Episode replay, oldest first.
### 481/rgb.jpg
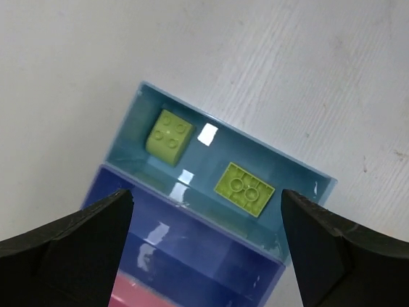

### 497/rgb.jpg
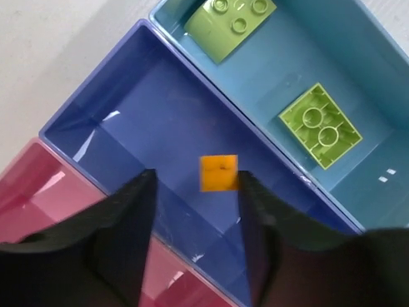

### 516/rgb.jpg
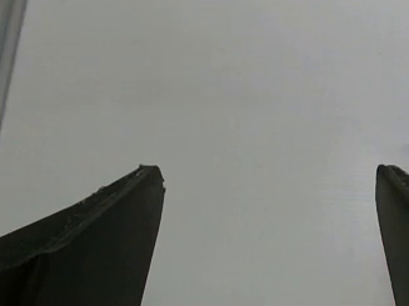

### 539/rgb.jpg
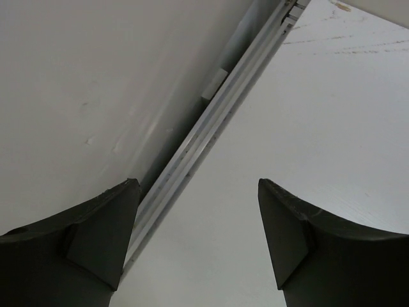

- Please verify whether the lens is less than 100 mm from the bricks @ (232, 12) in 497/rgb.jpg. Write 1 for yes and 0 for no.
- 0
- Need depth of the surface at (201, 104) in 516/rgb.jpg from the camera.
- Roughly 480 mm.
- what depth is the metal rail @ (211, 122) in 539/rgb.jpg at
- Maybe 464 mm.
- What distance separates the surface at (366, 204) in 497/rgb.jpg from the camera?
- The depth is 198 mm.
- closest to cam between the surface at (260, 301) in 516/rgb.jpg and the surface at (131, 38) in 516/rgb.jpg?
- The surface at (260, 301) in 516/rgb.jpg, it seems.
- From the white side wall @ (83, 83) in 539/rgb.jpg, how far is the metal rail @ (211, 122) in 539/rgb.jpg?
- The distance is about 265 mm.
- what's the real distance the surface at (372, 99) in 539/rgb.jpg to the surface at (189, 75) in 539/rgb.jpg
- About 313 mm.
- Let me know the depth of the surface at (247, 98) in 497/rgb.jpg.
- 218 mm from the camera.
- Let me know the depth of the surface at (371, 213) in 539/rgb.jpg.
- Looks like 379 mm.
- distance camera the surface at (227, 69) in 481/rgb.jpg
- That's 287 mm.
